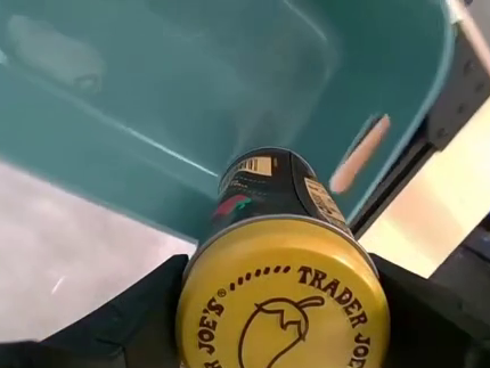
| fingertip-to-teal tray near (x=115, y=92) distance | 15 cm |
